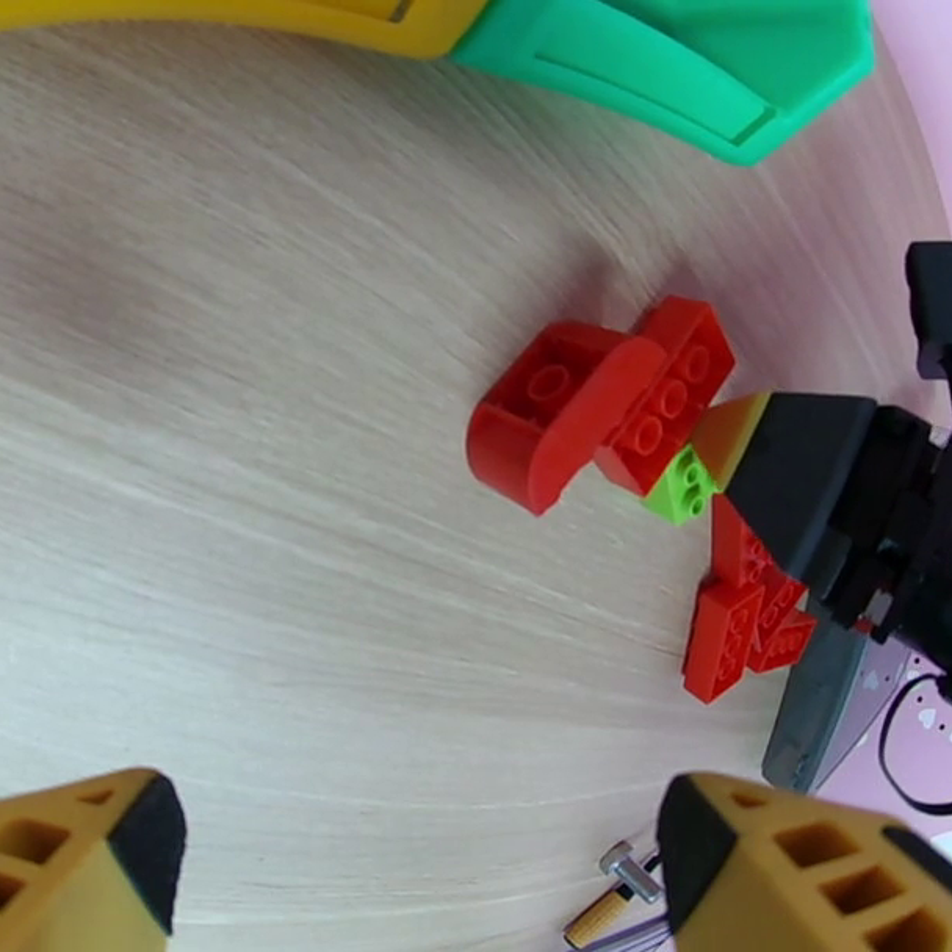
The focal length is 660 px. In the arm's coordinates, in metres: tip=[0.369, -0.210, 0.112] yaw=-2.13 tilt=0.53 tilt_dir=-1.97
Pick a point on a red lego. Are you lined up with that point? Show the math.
Red lego: at (725, 619)
Where the gripper would land: (228, 540)
Offset right in the image ~ 0.213 m
Offset up in the image ~ -0.086 m
Image right, in the arm's axes = (cos(yaw), sin(yaw)) = (cos(-2.13), sin(-2.13)) = (-0.531, -0.848)
Image up, in the arm's axes = (-sin(yaw), cos(yaw)) = (0.848, -0.531)
Move = offset right * image right + offset up * image up = 0.213 * (-0.531, -0.848) + (-0.086) * (0.848, -0.531) = (-0.186, -0.135) m
New position = tip + move = (0.369, -0.210) + (-0.186, -0.135) = (0.183, -0.345) m
Distance to move = sqrt((-0.186)**2 + (-0.135)**2) = 0.230 m
Lined up (within 0.02 m)? 0.230 >= 0.02, so no
